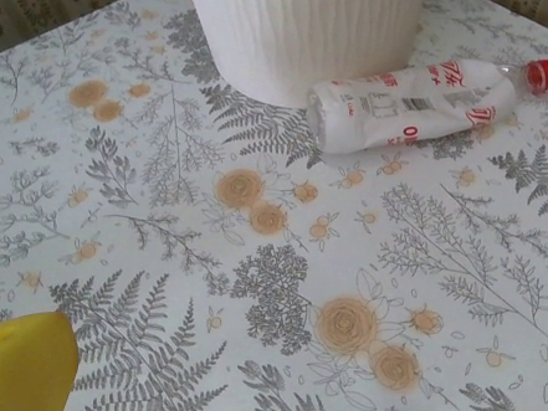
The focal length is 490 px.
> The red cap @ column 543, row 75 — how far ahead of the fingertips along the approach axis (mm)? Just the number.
361
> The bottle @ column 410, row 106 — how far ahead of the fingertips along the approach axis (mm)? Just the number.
334
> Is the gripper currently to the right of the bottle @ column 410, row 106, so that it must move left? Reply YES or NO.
NO.
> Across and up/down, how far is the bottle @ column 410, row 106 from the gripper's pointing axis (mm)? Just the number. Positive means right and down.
[+90, +74]
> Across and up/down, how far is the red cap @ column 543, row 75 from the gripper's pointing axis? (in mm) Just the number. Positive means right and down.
[+216, +54]
